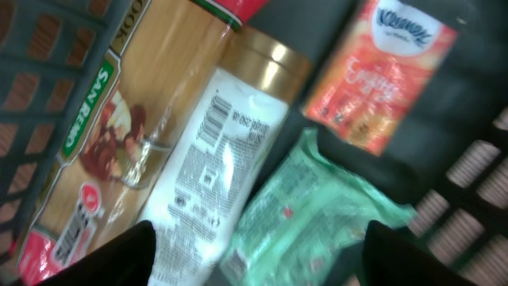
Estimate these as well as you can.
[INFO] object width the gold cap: 2.4 cm.
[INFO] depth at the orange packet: 13.1 cm.
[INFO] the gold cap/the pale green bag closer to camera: The gold cap.
